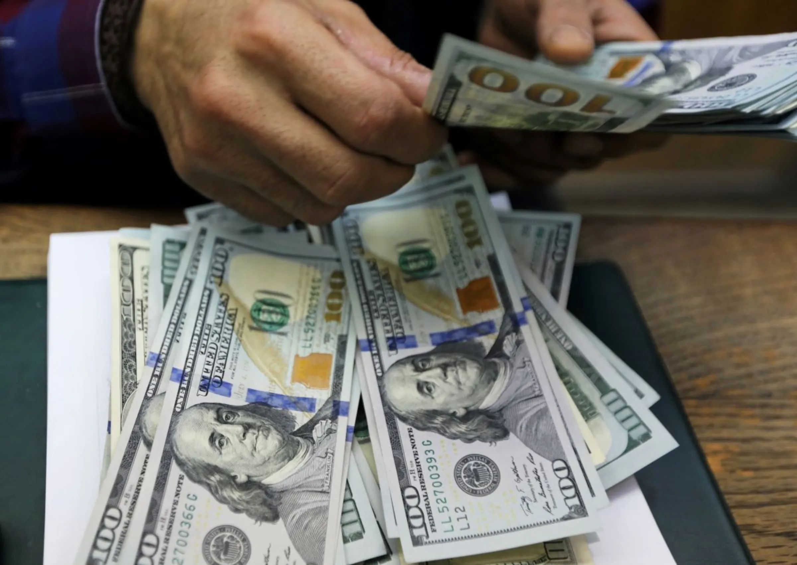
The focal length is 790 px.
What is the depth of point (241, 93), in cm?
26.6
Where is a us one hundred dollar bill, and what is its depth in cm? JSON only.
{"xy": [455, 378], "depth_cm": 28.9}
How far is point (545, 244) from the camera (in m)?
0.341
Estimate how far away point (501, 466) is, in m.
0.270
